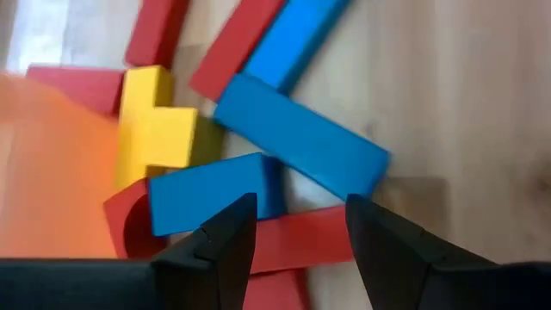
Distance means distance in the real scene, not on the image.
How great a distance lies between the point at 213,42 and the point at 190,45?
3.2cm

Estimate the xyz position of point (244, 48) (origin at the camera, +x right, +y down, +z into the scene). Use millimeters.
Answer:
(-18, -60, 152)

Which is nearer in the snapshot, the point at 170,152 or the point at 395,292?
the point at 395,292

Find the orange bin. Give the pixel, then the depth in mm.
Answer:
(52, 172), 132 mm

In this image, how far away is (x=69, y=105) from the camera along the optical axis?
0.14 m

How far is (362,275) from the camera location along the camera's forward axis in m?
0.09

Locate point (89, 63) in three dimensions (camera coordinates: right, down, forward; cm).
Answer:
(-14.2, -7.1, 20.8)

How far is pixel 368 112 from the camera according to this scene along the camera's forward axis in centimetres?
14.1

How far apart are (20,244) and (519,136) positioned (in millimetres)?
221

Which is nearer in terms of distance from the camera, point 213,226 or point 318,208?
point 213,226

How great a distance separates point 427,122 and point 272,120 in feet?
0.24

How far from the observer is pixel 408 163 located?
0.13m

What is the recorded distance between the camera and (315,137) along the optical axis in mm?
132

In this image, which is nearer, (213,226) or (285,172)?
(213,226)

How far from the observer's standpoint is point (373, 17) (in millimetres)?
148

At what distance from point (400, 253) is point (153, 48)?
0.574 feet

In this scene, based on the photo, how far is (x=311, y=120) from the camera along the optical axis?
134 mm

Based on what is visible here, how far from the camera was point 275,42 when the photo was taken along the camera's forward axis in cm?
14.6
